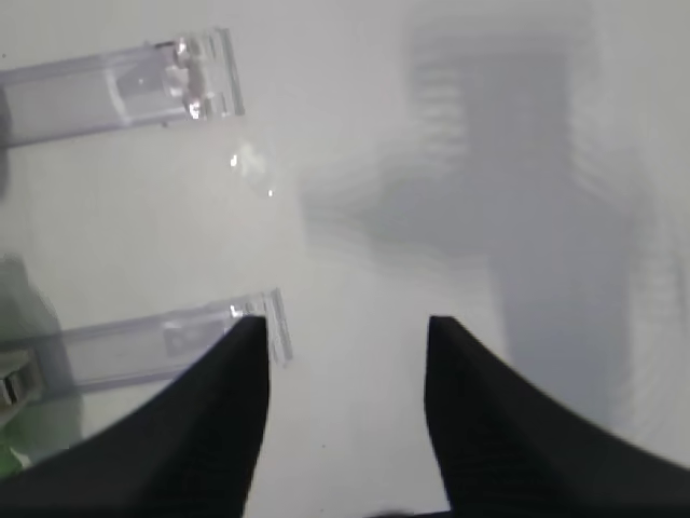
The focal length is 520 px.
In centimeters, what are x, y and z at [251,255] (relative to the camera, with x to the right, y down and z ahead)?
(-4.8, 0.6, 26.3)

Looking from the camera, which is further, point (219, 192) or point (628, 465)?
point (219, 192)

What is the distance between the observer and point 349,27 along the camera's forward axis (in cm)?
23.9

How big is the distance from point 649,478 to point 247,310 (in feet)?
0.74

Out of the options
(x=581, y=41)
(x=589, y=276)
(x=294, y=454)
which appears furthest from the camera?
(x=294, y=454)

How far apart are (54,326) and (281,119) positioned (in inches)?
6.23

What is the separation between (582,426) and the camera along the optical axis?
0.245ft

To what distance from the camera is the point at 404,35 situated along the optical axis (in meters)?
0.24

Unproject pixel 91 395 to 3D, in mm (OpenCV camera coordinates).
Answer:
(-135, 80, 279)

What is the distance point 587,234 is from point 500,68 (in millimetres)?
90

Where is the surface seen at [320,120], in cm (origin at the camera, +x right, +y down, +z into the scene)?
(-1.3, -5.8, 24.8)

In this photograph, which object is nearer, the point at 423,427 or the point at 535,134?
the point at 535,134

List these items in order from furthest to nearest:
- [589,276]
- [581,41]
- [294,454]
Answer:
1. [294,454]
2. [589,276]
3. [581,41]

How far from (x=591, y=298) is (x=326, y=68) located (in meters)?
0.17

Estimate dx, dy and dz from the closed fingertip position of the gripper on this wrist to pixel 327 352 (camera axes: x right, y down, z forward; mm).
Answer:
(-10, 32, 150)

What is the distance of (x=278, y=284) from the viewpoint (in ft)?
0.87

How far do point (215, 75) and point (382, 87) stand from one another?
0.08m

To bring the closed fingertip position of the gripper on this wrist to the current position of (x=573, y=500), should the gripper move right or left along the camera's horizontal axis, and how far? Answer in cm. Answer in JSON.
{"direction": "right", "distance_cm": 2.3}

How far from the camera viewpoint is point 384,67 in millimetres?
243

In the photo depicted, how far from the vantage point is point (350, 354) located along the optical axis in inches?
10.74

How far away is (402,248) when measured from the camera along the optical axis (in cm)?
26.1

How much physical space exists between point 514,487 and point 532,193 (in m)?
0.21

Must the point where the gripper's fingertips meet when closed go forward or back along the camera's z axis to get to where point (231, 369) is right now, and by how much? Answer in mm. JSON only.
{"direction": "back", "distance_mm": 31}

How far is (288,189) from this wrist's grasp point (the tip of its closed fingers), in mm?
146

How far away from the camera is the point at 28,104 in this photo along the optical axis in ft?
0.82

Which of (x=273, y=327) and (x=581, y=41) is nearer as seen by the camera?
(x=581, y=41)

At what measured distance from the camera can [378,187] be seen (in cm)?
25.4
